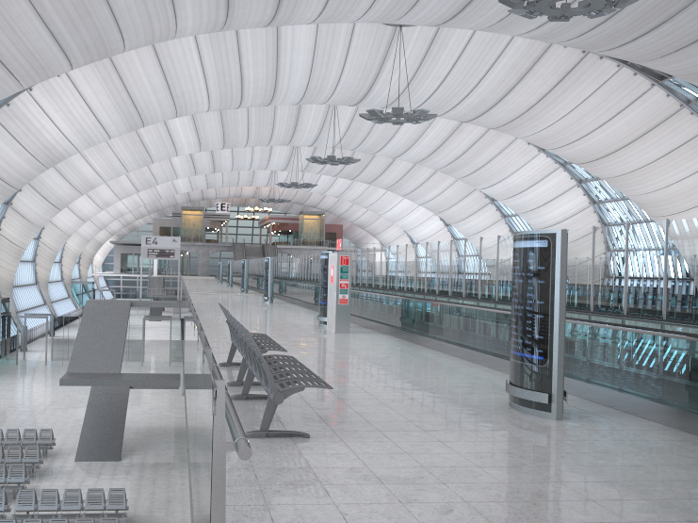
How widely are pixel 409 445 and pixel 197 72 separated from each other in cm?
4074

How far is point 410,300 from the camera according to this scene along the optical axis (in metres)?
17.6

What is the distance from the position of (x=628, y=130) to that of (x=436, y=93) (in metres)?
11.6

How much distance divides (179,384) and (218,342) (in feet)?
34.0

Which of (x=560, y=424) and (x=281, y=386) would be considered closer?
(x=281, y=386)

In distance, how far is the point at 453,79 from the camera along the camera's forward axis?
48.4m

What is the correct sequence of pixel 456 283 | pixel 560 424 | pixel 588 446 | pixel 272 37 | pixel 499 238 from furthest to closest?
pixel 272 37, pixel 456 283, pixel 499 238, pixel 560 424, pixel 588 446

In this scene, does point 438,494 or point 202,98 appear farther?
point 202,98

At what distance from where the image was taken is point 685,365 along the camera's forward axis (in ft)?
26.9

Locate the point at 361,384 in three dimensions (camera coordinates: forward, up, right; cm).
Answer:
(1050, -154, 15)

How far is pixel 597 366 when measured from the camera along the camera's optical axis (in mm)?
9824

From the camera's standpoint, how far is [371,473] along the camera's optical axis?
586 cm

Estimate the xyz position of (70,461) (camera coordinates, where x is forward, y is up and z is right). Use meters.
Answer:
(26.43, -6.45, -9.00)

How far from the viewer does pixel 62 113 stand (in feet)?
144

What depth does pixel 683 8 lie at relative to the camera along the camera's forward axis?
32.3 meters

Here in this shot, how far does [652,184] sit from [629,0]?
1251 inches

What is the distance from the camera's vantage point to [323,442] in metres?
6.86

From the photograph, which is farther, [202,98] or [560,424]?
[202,98]

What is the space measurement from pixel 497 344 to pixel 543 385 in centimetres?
435

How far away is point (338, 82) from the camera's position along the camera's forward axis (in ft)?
159

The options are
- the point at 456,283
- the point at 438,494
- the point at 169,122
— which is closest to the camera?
the point at 438,494

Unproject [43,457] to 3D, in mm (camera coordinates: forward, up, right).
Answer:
(26795, -6423, -9999)

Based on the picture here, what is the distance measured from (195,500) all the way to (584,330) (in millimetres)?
7029
